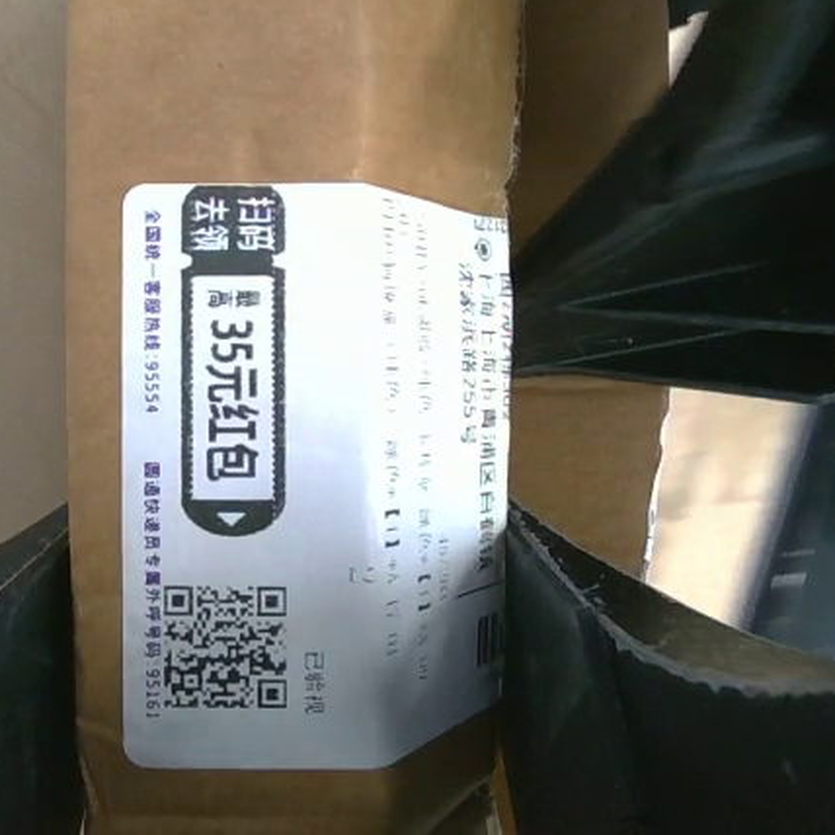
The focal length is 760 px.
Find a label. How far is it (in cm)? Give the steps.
Location: (318, 328)
Edges: (318, 184), (318, 767)
Size in the image = 767 − 184 = 583 px
Actual size ≈ 7.0 cm
Depth = focal length × actual size ÷ size in the image = 760 × 7.0 ÷ 583 = 9.1 cm
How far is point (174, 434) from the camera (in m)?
0.090
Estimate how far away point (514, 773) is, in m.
0.108
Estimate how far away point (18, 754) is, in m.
0.089
